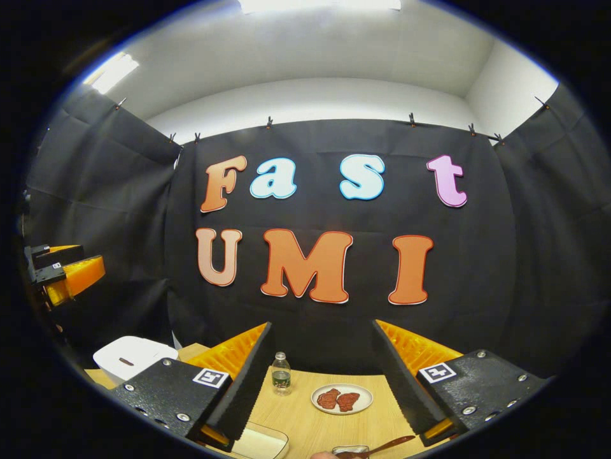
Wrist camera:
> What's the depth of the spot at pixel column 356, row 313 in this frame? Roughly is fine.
~72 cm
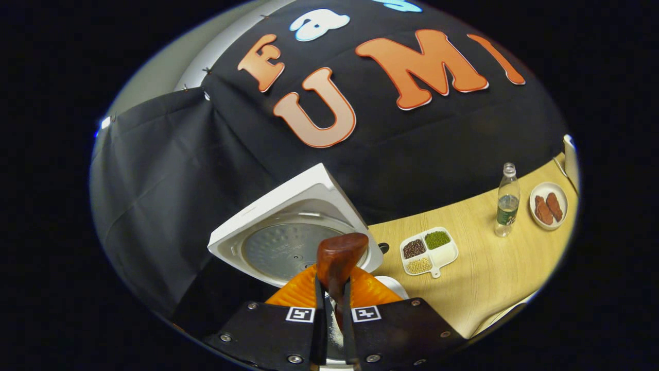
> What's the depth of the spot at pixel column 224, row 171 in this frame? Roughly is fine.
~77 cm
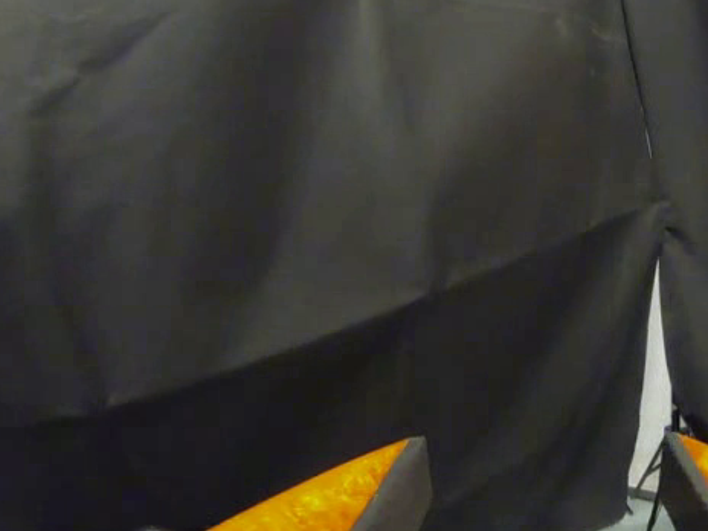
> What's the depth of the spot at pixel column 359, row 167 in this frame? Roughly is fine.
~47 cm
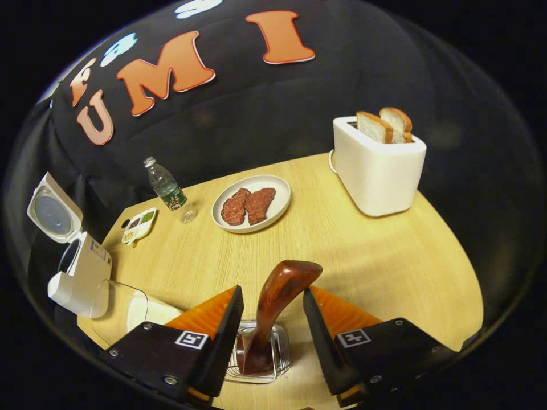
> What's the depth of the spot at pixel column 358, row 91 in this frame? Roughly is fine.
~44 cm
